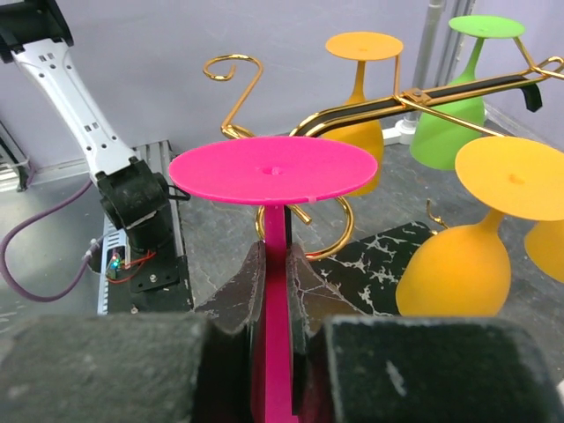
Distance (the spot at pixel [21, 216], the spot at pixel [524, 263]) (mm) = 847
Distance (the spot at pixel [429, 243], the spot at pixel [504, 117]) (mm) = 634
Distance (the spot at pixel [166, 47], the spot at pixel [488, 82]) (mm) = 586
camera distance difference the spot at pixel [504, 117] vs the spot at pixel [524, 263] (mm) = 261
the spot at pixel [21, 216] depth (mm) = 632
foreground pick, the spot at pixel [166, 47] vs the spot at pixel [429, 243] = spot at pixel [429, 243]
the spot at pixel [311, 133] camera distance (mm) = 267
